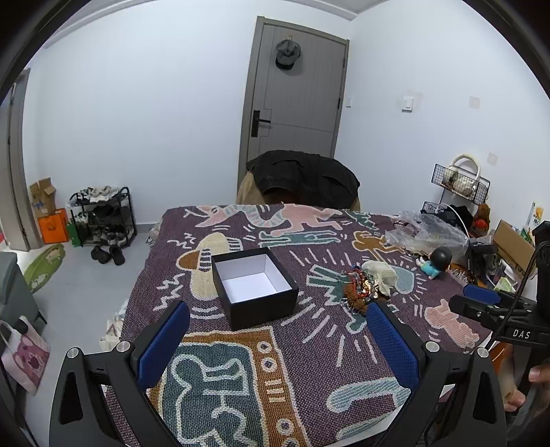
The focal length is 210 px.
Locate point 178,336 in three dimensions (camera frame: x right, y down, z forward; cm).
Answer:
(-4.9, 4.8, 9.0)

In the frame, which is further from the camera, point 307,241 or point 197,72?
point 197,72

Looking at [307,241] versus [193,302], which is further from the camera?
[307,241]

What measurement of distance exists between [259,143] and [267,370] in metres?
1.74

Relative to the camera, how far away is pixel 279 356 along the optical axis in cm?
25.3

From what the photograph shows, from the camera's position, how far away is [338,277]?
419mm

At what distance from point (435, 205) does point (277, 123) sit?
136.9cm

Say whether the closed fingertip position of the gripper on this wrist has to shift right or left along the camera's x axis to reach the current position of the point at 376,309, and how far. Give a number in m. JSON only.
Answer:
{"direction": "right", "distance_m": 0.053}

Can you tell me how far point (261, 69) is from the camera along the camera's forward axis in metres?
1.31

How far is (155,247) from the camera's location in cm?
41.9

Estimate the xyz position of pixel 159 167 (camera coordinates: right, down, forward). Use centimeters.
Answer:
(-100.0, -60.8, 153.6)

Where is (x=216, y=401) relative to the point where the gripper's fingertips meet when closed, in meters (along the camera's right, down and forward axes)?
(-0.069, 0.152, 0.054)

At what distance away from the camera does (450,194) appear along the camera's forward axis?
771 millimetres

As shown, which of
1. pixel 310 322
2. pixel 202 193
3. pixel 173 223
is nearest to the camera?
pixel 310 322

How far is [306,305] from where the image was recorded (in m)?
0.34

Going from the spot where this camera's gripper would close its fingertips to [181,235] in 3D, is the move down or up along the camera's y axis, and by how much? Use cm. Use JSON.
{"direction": "up", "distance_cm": 4.5}

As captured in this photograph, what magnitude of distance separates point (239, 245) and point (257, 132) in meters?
1.45

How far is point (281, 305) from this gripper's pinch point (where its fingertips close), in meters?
0.18

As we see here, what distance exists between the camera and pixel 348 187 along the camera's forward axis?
84.1 centimetres

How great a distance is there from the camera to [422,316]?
326mm

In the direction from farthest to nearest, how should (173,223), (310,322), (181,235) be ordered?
(173,223), (181,235), (310,322)

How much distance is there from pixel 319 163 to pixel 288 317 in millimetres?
729

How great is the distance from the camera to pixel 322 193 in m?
0.83

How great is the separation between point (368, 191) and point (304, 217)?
3.384 ft

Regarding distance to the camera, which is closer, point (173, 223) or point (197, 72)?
point (173, 223)

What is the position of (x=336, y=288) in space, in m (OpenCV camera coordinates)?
(0.114, 0.095, 0.389)

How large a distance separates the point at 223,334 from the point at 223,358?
0.04 m
